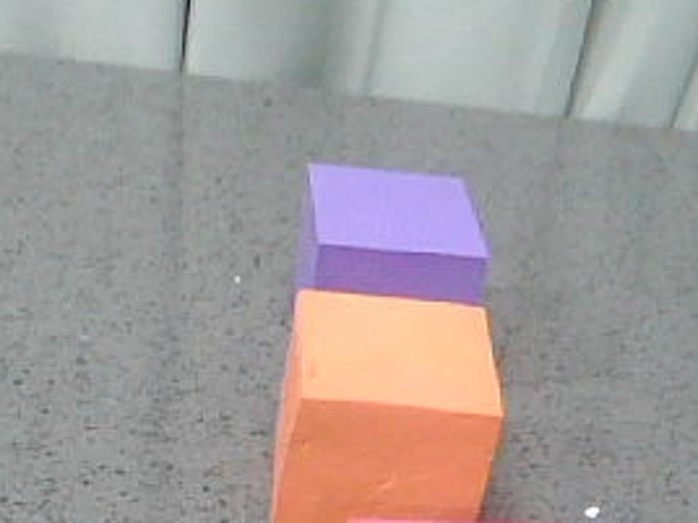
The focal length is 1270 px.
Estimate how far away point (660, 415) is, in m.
0.491
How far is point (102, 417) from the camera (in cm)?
43.7
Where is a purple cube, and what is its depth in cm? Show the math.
Location: (389, 232)
Edge pixels: (307, 225), (483, 241)
Apparent size = sqrt((483 - 307)**2 + (241 - 225)**2) = 177 px
Actual size ~ 6.3 cm
Depth = focal length * actual size / apparent size = 1270 * 6.3 / 177 = 45.2 cm
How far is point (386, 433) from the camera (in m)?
0.371
